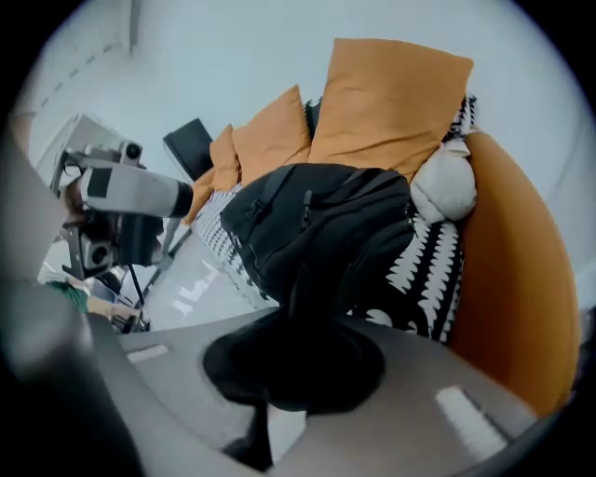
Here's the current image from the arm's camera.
The spot at 266,158 vs the spot at 300,109: how much deeper into the scene is the first? In centimeters, please.
=> 14.8 centimeters
What is the distance between the camera and the spot at 282,117? In centimeters, please.
=> 43.2 centimeters
From where the camera is, is the striped throw at pixel 424,261 the more distant one compared to the spot at 282,180?
=> no
In the actual world, the spot at 319,141 is how far from the spot at 300,109? In centimeters, please.
=> 17.7 centimeters
Along the viewing direction, how far away is the spot at 319,141? In centimeters, please.
=> 39.7 centimeters
